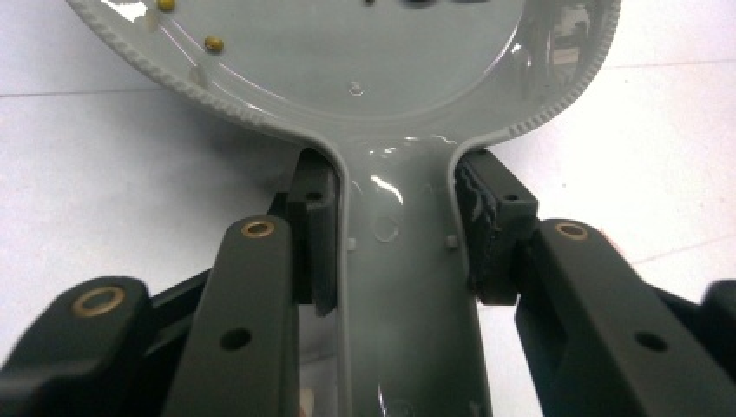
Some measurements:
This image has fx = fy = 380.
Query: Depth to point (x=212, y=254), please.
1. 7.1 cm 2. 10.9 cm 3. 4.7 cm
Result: 2. 10.9 cm
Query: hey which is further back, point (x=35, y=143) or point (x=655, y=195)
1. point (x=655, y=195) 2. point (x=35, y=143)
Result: 1. point (x=655, y=195)
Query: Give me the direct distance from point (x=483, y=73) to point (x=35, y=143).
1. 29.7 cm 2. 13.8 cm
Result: 2. 13.8 cm
